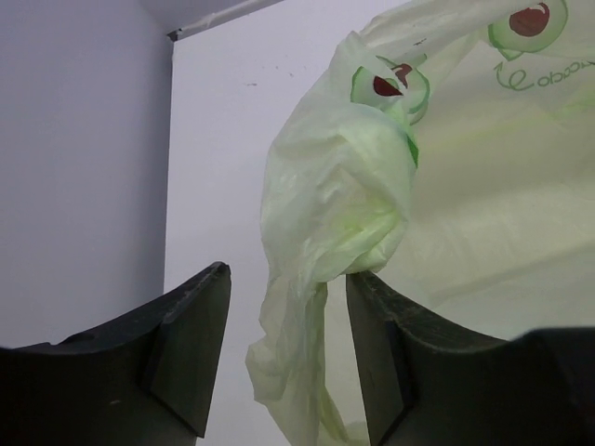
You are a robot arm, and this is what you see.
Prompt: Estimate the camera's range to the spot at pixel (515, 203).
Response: 32.7 centimetres.

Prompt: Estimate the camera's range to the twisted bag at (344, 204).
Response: 13.3 centimetres.

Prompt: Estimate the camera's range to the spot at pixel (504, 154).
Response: 34.4 centimetres.

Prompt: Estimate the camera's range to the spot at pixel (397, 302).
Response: 9.9 centimetres.

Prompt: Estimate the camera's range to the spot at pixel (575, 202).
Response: 31.2 centimetres.

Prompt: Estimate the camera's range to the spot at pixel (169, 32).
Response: 60.6 centimetres.

